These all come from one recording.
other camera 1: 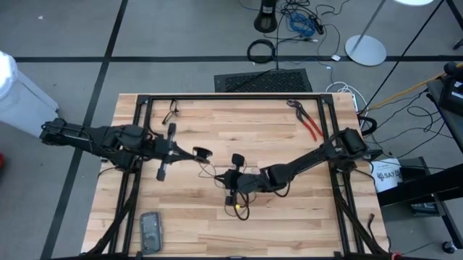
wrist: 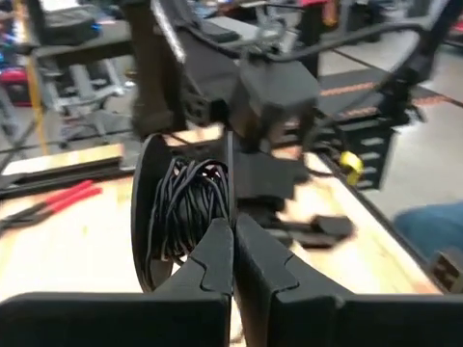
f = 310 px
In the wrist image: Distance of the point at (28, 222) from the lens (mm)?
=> 595 millimetres
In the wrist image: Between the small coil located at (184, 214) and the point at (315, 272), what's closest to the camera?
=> the point at (315, 272)
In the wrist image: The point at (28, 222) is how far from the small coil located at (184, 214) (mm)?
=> 620 millimetres
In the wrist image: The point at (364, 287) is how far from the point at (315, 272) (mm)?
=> 440 millimetres
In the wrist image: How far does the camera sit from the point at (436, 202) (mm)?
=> 1683 millimetres
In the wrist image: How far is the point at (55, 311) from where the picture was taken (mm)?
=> 33 millimetres
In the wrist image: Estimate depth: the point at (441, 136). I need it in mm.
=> 2218 millimetres
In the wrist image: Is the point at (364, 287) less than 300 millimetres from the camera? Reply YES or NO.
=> NO
